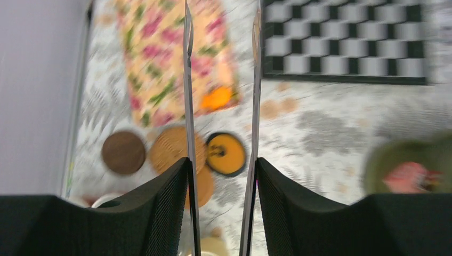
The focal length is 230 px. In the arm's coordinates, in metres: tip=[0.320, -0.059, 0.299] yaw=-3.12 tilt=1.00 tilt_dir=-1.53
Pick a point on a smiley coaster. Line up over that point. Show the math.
Smiley coaster: pixel (226, 154)
Spot straight below the gripper: (230, 160)
Gap right in the picture ≈ -0.008 m
Gap up in the picture ≈ 0.011 m
Picture right, in the arm's axes = (cos(yaw), sin(yaw)) = (cos(-3.12), sin(-3.12)) = (-1.000, -0.022)
Picture up, in the arm's axes = (-sin(yaw), cos(yaw)) = (0.022, -1.000)
Move = gap right * picture right + gap up * picture up = -0.008 * (-1.000, -0.022) + 0.011 * (0.022, -1.000) = (0.008, -0.011) m
New position = tip + move = (0.320, -0.059) + (0.008, -0.011) = (0.328, -0.070) m
Distance to move = sqrt(0.008^2 + (-0.011)^2) = 0.014 m
Lined up already (within 0.02 m)? 0.014 < 0.02, so yes
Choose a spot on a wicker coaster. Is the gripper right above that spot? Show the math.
Wicker coaster: pixel (168, 149)
Spot straight below the gripper: (230, 160)
Gap right in the picture ≈ -0.119 m
Gap up in the picture ≈ 0.020 m
Picture right, in the arm's axes = (cos(yaw), sin(yaw)) = (cos(-3.12), sin(-3.12)) = (-1.000, -0.022)
Picture up, in the arm's axes = (-sin(yaw), cos(yaw)) = (0.022, -1.000)
Move = gap right * picture right + gap up * picture up = -0.119 * (-1.000, -0.022) + 0.020 * (0.022, -1.000) = (0.119, -0.017) m
New position = tip + move = (0.320, -0.059) + (0.119, -0.017) = (0.439, -0.076) m
Distance to move = sqrt(0.119^2 + (-0.017)^2) = 0.120 m
Lined up (within 0.02 m)? 0.120 >= 0.02, so no
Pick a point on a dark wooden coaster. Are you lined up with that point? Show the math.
Dark wooden coaster: pixel (123, 148)
Spot straight below the gripper: (230, 160)
Gap right in the picture ≈ -0.209 m
Gap up in the picture ≈ 0.024 m
Picture right, in the arm's axes = (cos(yaw), sin(yaw)) = (cos(-3.12), sin(-3.12)) = (-1.000, -0.022)
Picture up, in the arm's axes = (-sin(yaw), cos(yaw)) = (0.022, -1.000)
Move = gap right * picture right + gap up * picture up = -0.209 * (-1.000, -0.022) + 0.024 * (0.022, -1.000) = (0.210, -0.019) m
New position = tip + move = (0.320, -0.059) + (0.210, -0.019) = (0.530, -0.078) m
Distance to move = sqrt(0.210^2 + (-0.019)^2) = 0.211 m
Lined up (within 0.02 m)? 0.211 >= 0.02, so no
